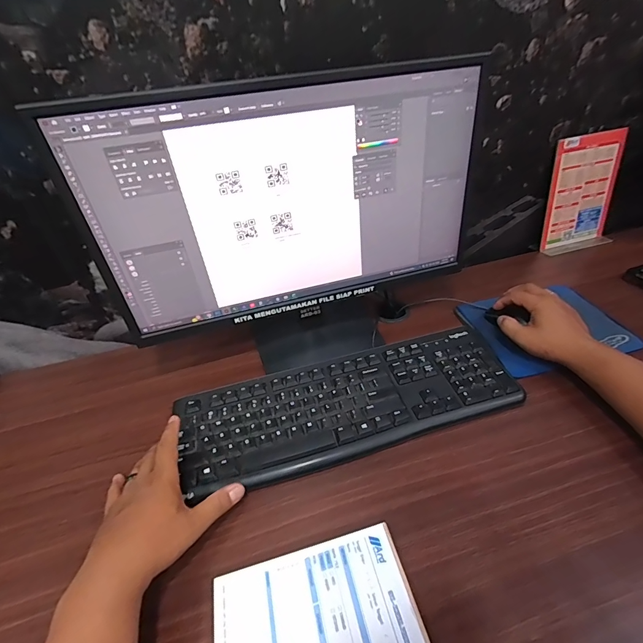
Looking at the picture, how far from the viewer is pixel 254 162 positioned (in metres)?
0.42

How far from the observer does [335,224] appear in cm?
49.2

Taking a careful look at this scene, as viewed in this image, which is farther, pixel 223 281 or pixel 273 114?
pixel 223 281

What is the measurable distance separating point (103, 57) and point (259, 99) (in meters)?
0.21

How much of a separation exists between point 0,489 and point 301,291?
43.6cm

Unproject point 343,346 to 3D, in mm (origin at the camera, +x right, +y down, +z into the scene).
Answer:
(35, 37, 554)

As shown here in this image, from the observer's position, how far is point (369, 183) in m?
0.47

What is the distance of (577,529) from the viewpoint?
34.6 cm

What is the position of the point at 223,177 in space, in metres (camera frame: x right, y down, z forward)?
(-0.112, -0.166, 0.425)

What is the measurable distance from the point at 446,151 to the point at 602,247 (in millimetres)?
511

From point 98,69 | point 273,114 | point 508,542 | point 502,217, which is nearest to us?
point 508,542

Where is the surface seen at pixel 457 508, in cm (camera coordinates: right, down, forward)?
(14.0, 19.2, 37.5)

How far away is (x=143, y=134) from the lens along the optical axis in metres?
0.38

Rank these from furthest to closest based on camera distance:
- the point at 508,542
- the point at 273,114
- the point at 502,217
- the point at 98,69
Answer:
the point at 502,217
the point at 98,69
the point at 273,114
the point at 508,542

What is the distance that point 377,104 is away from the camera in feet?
1.38

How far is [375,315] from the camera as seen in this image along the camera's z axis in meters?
0.62

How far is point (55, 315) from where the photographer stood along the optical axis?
60.6 centimetres

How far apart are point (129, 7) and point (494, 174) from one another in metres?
0.59

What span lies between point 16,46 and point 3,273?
29.7 cm

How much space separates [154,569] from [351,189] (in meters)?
0.45

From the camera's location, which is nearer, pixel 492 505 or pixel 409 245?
pixel 492 505

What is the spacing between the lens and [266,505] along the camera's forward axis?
1.314ft

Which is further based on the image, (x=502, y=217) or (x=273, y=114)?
(x=502, y=217)
